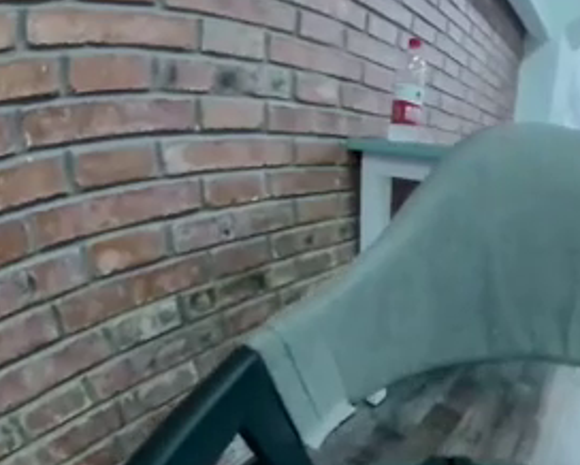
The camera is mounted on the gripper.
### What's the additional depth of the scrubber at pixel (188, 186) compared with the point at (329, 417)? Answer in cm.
The camera can't see the scrubber from here.

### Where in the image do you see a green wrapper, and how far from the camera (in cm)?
I don't see any green wrapper in this image.

